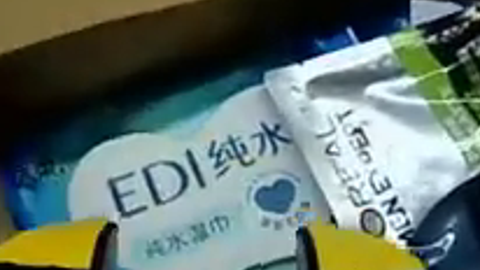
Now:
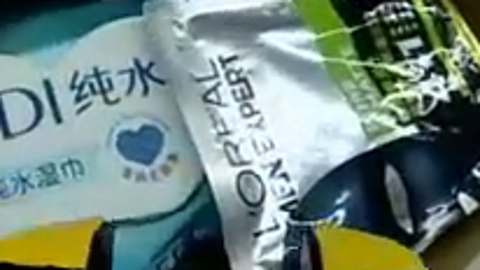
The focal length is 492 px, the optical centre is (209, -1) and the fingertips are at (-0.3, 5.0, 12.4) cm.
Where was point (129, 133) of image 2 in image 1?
[265, 188]
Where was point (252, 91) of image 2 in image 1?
[368, 140]
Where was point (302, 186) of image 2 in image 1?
[416, 216]
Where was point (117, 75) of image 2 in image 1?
[249, 139]
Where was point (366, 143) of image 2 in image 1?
[469, 171]
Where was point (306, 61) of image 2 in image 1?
[411, 106]
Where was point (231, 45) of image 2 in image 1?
[345, 101]
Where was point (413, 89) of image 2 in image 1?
out of view
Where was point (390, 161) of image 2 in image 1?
out of view
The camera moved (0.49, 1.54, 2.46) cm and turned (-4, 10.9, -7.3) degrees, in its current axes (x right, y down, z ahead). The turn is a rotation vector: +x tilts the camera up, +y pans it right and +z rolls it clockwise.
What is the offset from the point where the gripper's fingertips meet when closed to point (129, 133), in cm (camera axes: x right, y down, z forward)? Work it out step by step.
In image 1: (265, 188)
Lens distortion: too large to triangulate
Depth by eye ≈ 15.6 cm
Right of the camera ≈ -2.6 cm
Down from the camera ≈ 4.4 cm
Offset = (right, down, depth) - fingertips = (-2.6, 4.4, 15.6) - (-0.3, 5.0, 12.4) = (-2.3, -0.6, 3.2) cm
Between the fingers? no
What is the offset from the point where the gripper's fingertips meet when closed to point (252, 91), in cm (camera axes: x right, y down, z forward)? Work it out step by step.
In image 1: (368, 140)
Lens distortion: too large to triangulate
Depth by eye ≈ 16.8 cm
Right of the camera = (x - centre x) × depth / focal length = (252 - 209) × 16.8 / 492 = 1.5 cm
Down from the camera = (y - centre y) × depth / focal length = (91 - (-1)) × 16.8 / 492 = 3.1 cm
Offset = (right, down, depth) - fingertips = (1.5, 3.1, 16.8) - (-0.3, 5.0, 12.4) = (1.8, -1.9, 4.4) cm
Between the fingers? no
